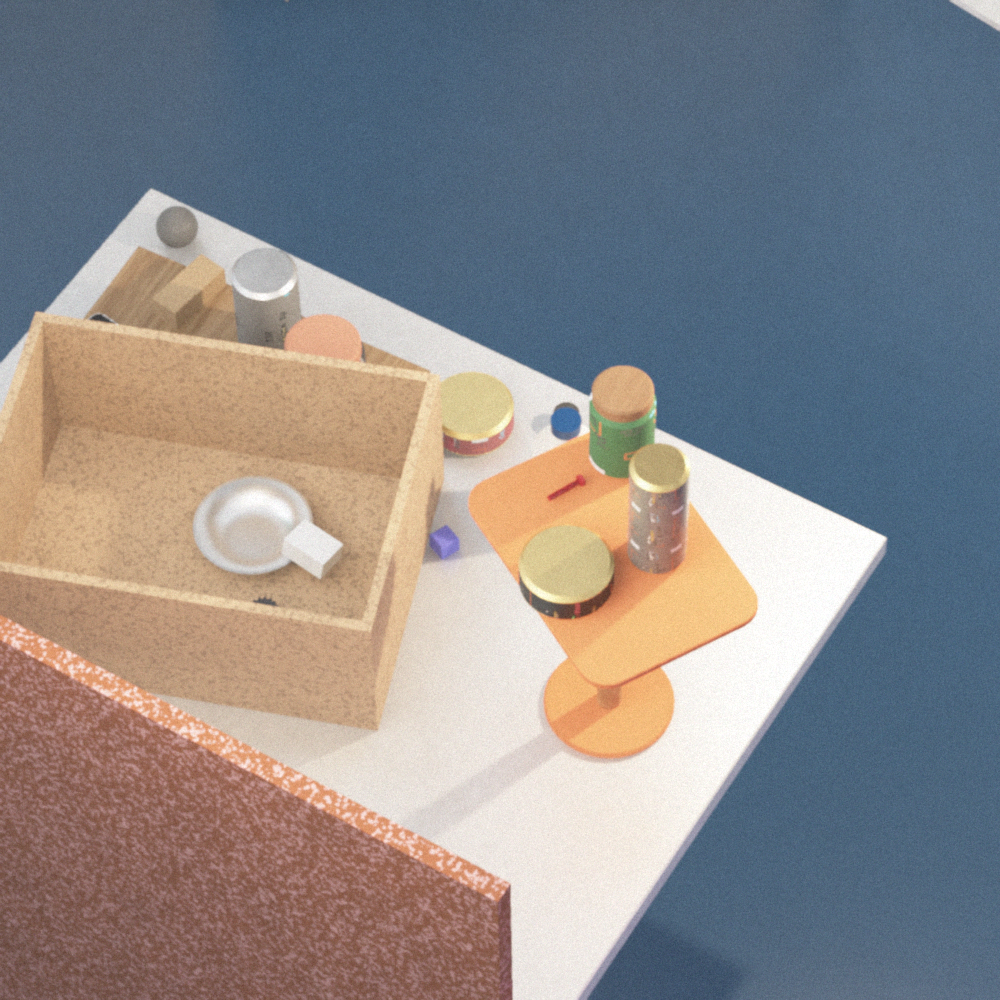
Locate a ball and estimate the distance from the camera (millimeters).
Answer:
(176,227), 3989 millimeters

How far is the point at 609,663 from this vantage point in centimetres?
341.4

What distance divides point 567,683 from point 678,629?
285 mm

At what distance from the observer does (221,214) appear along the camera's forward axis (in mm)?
4918

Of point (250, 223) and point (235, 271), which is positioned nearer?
point (235, 271)

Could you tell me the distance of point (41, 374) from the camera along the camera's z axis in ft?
12.395

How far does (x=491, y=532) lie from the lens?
3.497 meters

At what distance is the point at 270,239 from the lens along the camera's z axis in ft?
16.056

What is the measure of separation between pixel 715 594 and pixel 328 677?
0.395 meters

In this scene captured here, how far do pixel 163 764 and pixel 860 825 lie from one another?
1.325 metres

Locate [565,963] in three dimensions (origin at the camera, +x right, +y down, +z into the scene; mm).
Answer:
(60, 421, 3530)

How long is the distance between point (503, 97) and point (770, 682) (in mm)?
1516

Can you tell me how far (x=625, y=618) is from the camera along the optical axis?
3441mm

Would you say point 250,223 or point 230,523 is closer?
point 230,523

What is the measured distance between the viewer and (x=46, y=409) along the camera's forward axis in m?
3.819

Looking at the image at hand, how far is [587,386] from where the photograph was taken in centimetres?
475.3

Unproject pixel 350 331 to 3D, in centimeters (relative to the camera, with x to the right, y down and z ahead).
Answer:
(-14.6, -16.5, 380.5)

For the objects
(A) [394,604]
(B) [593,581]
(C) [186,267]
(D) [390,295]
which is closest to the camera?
(B) [593,581]

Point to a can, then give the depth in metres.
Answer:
(658, 508), 3.380 metres
